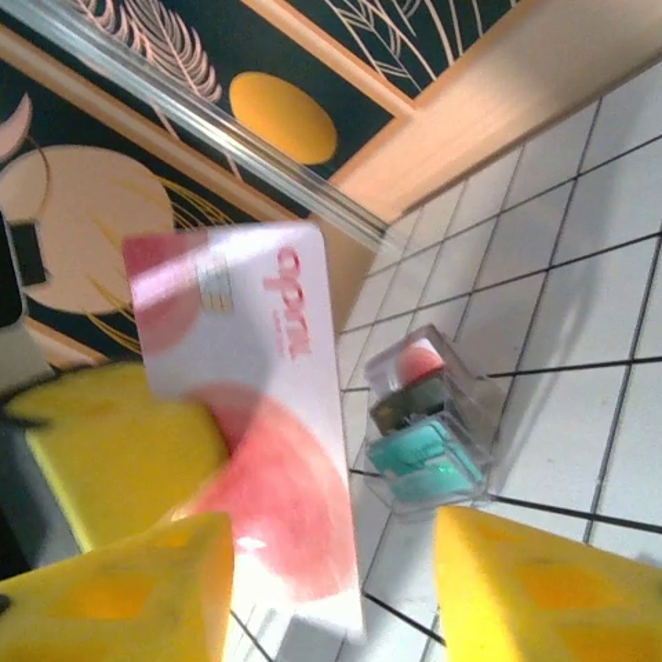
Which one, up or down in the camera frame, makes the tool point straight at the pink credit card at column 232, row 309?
Up
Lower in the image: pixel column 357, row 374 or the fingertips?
The fingertips
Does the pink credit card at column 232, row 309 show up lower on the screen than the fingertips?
No
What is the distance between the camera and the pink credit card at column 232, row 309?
Around 10.6 cm
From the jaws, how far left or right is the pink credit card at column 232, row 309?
Left 1.9 cm
